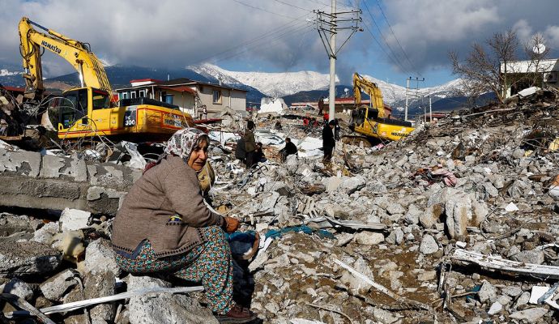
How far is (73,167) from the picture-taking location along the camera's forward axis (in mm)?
4480

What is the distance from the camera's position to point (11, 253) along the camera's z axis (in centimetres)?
280

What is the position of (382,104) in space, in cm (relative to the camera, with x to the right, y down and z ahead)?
(494, -273, 1981)

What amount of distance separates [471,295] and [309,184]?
15.0ft

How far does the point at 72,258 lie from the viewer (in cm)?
319

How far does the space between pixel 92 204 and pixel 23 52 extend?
34.0 ft

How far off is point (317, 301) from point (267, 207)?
98.4 inches

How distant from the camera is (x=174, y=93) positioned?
3475cm

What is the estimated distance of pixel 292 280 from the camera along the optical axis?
12.7ft

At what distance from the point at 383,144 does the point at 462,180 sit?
7.75 m

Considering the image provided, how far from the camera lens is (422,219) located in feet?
15.9

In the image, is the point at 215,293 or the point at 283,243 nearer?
the point at 215,293

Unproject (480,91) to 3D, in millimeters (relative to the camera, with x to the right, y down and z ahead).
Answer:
(10928, -3848, 22500)

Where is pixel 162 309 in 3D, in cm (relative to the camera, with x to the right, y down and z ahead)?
(-75, 94, 265)

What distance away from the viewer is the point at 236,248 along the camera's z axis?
4270 millimetres

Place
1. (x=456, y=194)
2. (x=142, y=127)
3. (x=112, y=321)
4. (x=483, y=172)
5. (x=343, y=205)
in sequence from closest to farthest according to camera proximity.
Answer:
(x=112, y=321) < (x=456, y=194) < (x=343, y=205) < (x=483, y=172) < (x=142, y=127)

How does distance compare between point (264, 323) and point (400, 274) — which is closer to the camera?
point (264, 323)

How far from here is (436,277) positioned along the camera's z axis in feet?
12.5

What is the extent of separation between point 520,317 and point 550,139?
691 centimetres

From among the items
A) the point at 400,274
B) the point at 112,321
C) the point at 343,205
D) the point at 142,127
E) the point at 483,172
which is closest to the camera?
the point at 112,321

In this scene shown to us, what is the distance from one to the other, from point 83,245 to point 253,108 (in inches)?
1385

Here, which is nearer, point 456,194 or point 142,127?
point 456,194

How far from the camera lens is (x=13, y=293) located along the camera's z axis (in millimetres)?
2615
